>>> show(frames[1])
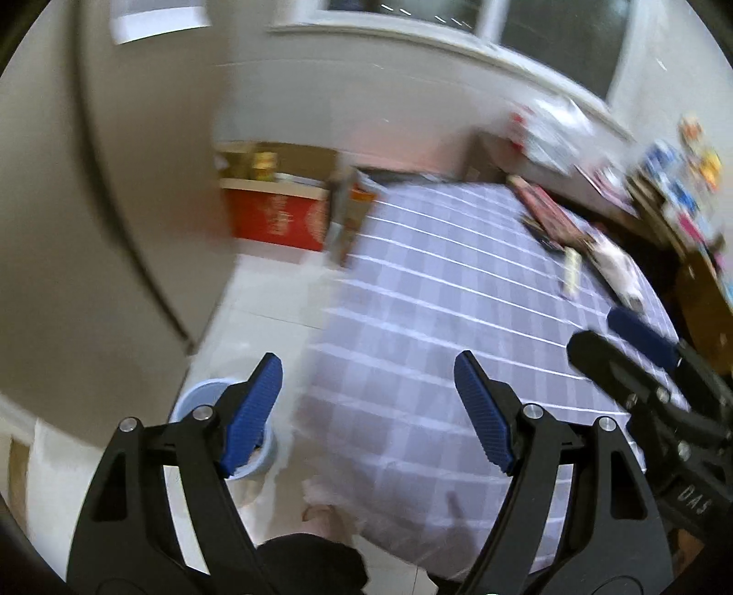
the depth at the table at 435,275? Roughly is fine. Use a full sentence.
Looking through the camera, the table at 435,275 is about 263 mm away.

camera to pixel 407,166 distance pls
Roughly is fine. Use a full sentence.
The camera is separated from pixel 407,166 by 1127 mm.

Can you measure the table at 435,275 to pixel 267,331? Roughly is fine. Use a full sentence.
The distance of the table at 435,275 from pixel 267,331 is about 849 mm.

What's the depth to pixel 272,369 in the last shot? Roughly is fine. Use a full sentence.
Pixel 272,369 in the last shot sits 101 mm from the camera.

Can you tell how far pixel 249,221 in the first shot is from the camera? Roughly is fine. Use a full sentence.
Along the camera's viewing axis, pixel 249,221 in the first shot is 1144 mm out.

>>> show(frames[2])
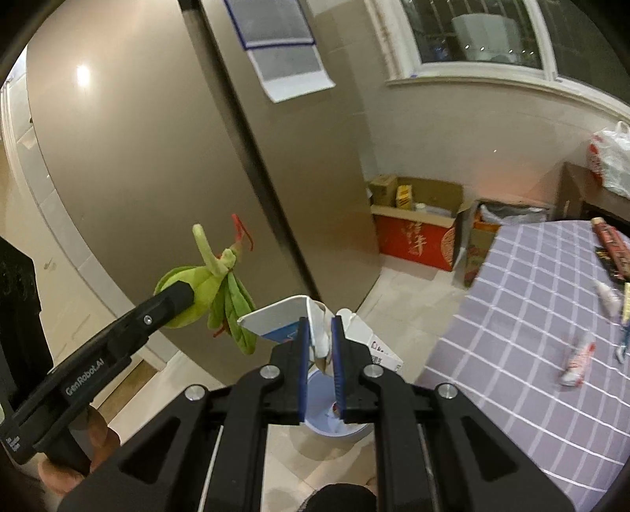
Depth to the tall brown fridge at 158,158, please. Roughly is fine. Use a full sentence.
In this image, the depth of the tall brown fridge at 158,158 is roughly 386 mm.

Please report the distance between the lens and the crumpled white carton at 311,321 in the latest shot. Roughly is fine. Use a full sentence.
The depth of the crumpled white carton at 311,321 in the latest shot is 113 mm.

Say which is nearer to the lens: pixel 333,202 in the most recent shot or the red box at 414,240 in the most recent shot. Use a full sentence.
Of pixel 333,202 in the most recent shot and the red box at 414,240 in the most recent shot, the one in front from the camera's view is pixel 333,202 in the most recent shot.

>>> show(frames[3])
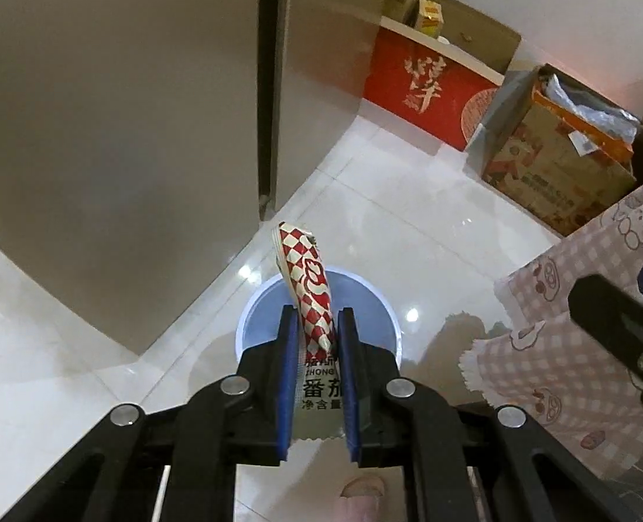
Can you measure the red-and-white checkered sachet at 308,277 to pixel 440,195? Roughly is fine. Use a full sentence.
A string stretched from the red-and-white checkered sachet at 308,277 to pixel 440,195 would measure 983 mm.

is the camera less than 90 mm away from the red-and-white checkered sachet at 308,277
No.

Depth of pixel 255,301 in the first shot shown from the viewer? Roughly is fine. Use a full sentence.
The camera depth at pixel 255,301 in the first shot shown is 1042 mm.

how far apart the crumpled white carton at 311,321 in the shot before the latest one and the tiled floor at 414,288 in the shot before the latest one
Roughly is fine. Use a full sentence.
Between the crumpled white carton at 311,321 in the shot before the latest one and the tiled floor at 414,288 in the shot before the latest one, the distance is 1152 mm.

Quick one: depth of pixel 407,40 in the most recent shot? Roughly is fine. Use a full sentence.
The range from the camera to pixel 407,40 in the most recent shot is 884 mm.

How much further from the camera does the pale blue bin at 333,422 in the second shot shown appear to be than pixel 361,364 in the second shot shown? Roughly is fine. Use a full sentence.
The depth gap between pixel 361,364 in the second shot shown and the farther pale blue bin at 333,422 in the second shot shown is 678 mm.

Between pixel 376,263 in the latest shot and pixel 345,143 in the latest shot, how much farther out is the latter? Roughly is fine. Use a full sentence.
The distance from the camera to pixel 345,143 in the latest shot exceeds that to pixel 376,263 in the latest shot by 163 mm.

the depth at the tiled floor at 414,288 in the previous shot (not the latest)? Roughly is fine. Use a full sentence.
The camera's distance to the tiled floor at 414,288 in the previous shot (not the latest) comes out to 1149 mm.

